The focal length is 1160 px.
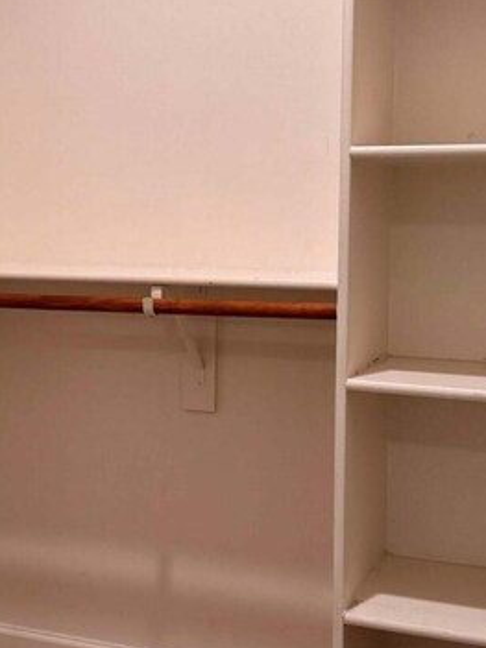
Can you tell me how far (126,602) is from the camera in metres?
2.68

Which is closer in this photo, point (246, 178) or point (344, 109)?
point (344, 109)

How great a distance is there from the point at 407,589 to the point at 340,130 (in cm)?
86

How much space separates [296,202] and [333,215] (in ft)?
0.28

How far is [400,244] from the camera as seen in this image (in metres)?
2.38

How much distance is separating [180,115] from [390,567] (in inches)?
41.2

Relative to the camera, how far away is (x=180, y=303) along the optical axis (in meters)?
2.27

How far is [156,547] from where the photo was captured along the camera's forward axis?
264 cm

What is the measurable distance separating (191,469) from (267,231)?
1.83ft

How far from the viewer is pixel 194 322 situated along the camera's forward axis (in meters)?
2.51

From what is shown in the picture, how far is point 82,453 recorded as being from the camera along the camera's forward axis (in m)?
2.69

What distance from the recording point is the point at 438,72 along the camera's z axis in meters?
2.32

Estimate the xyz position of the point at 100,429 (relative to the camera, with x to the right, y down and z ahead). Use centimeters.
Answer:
(-33, 24, 266)

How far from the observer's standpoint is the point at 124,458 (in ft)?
8.69

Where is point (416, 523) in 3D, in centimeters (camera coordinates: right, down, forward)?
(35, 40, 241)

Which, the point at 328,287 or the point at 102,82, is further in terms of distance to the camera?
the point at 102,82

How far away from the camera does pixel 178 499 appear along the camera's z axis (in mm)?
2613

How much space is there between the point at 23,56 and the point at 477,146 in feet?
3.87

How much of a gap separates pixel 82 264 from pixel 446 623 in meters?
1.11

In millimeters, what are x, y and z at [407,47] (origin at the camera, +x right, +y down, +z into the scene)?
(325, -552, 2336)
